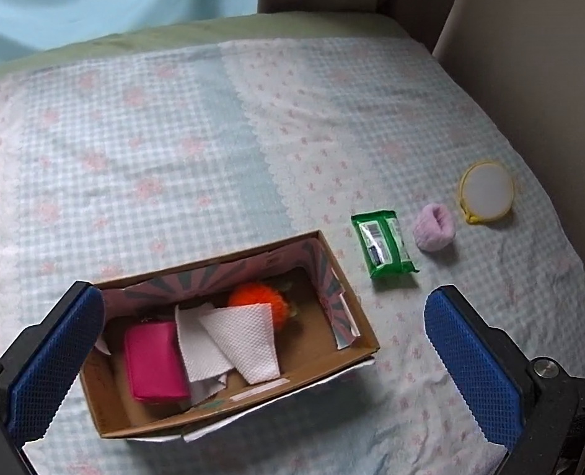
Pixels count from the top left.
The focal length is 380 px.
In camera coordinates, pixel (x=105, y=30) has a depth of 89.2 cm.
Along the camera's viewing axis, pixel (x=523, y=183) is 69.9 cm out.
The camera sees pixel (x=75, y=416) at a depth of 39.8 cm.
Relative to the camera, pixel (x=312, y=342) sits at a depth of 50.7 cm.
